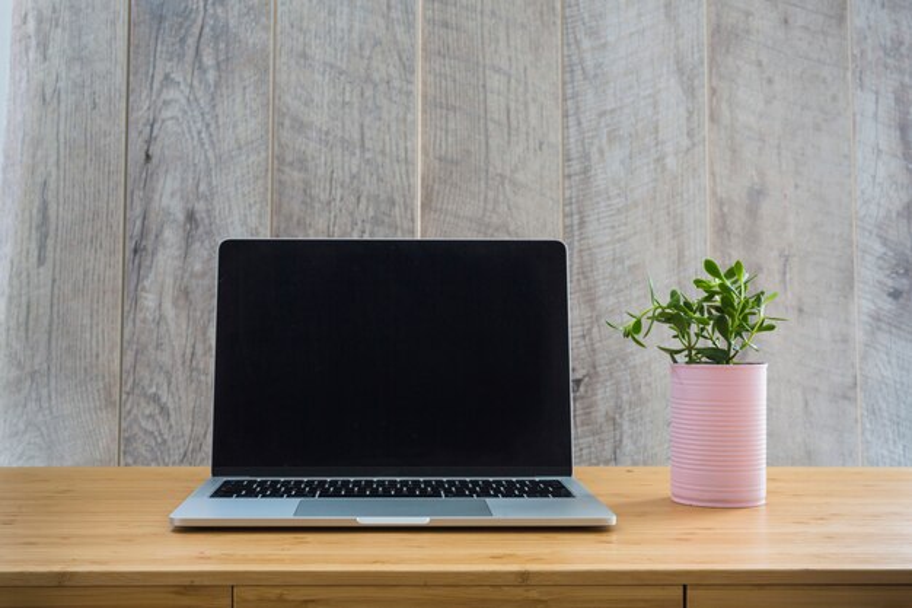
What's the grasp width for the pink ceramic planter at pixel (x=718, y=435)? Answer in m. About 0.072 m
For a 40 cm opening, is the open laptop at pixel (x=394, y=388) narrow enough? Yes
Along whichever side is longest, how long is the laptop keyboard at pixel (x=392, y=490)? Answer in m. About 0.272 m
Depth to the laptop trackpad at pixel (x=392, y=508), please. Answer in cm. About 94.9 cm
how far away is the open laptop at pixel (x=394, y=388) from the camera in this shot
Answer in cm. About 108.1 cm
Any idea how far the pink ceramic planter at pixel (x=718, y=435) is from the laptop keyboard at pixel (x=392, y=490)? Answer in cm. About 25.4 cm
